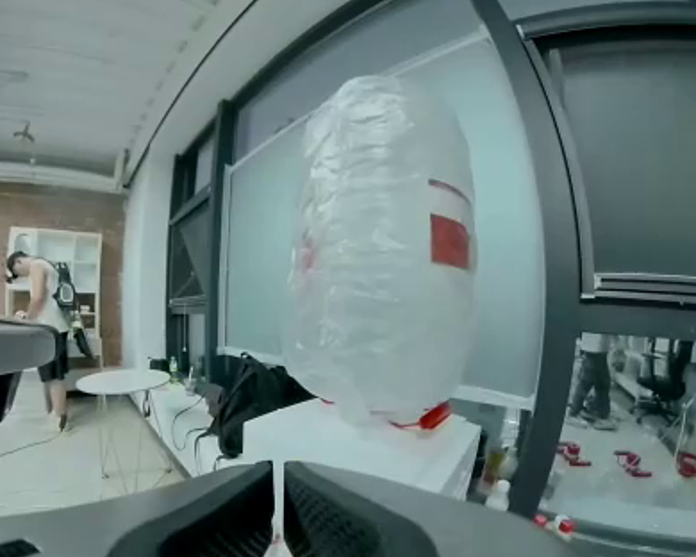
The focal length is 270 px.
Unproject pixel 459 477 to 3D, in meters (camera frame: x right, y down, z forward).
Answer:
(0.182, 0.281, 0.336)

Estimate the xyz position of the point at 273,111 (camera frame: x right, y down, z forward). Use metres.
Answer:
(-0.422, -1.097, 1.613)

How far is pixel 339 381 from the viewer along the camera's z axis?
0.297m

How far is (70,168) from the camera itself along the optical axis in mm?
2293

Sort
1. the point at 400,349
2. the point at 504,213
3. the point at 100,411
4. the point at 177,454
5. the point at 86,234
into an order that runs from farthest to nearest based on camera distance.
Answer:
1. the point at 86,234
2. the point at 100,411
3. the point at 177,454
4. the point at 504,213
5. the point at 400,349

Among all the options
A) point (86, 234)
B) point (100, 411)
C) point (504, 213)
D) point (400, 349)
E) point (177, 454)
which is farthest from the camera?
point (86, 234)

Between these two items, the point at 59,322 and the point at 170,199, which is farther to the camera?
the point at 170,199

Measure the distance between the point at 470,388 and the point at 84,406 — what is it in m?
3.465

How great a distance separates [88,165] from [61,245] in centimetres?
118.2

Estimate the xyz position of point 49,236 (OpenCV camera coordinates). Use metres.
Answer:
(-3.311, -0.677, 1.932)

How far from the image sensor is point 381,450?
311 mm

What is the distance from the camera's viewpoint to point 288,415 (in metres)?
0.423

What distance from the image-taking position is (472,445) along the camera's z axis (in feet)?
1.247

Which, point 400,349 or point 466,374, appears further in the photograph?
point 466,374

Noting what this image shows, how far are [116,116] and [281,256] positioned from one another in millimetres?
2529

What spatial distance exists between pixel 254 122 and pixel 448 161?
185.4cm

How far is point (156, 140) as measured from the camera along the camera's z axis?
2163 millimetres

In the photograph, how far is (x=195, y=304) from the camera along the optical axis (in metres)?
1.901

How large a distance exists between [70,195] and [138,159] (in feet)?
3.578

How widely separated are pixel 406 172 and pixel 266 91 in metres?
1.903

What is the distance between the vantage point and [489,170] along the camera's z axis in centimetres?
86.2

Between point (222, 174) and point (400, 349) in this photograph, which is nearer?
point (400, 349)

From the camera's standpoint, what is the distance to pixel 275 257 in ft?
4.698
